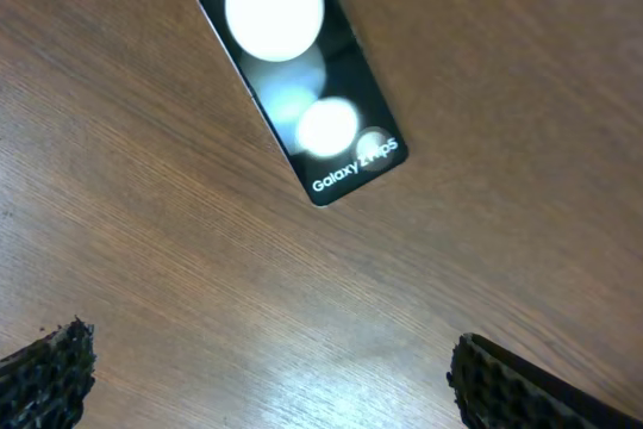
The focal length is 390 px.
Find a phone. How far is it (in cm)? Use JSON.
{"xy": [288, 39], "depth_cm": 22.5}
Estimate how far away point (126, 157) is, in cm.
24.4
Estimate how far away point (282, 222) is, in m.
0.261
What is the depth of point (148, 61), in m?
0.231
